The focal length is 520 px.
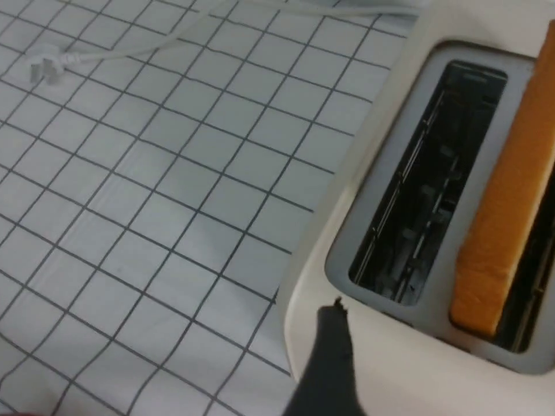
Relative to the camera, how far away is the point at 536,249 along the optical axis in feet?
0.735

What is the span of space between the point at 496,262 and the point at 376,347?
0.057m

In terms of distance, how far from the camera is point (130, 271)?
1.410ft

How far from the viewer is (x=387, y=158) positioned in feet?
0.828

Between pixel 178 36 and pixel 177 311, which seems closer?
pixel 177 311

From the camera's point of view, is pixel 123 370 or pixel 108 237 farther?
pixel 108 237

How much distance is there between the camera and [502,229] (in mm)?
188

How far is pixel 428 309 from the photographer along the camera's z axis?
0.699ft

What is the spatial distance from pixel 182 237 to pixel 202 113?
0.427ft

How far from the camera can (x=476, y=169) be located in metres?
0.241

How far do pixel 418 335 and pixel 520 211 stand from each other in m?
0.061

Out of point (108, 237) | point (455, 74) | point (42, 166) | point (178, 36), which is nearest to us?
point (455, 74)

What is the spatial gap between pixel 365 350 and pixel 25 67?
0.522m

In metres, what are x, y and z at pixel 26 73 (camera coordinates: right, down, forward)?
(-0.272, -0.146, 0.567)

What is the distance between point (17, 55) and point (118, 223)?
10.62 inches

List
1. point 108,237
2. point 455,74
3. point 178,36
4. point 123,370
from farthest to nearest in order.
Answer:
point 178,36 > point 108,237 > point 123,370 > point 455,74

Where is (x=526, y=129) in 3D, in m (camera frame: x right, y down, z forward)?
(0.095, -0.030, 0.204)

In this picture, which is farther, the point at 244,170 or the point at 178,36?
the point at 178,36

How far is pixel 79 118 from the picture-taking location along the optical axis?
52.3cm

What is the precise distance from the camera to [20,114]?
0.538m

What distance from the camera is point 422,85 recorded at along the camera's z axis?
0.891ft

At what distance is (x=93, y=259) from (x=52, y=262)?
38mm

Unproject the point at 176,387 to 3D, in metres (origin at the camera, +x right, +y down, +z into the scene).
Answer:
(-0.073, 0.130, 0.376)
